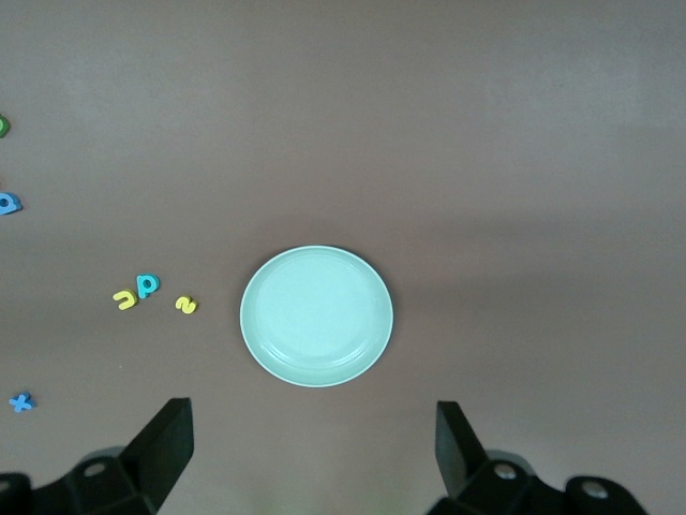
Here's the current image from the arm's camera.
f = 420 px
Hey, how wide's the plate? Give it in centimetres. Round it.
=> ~20 centimetres
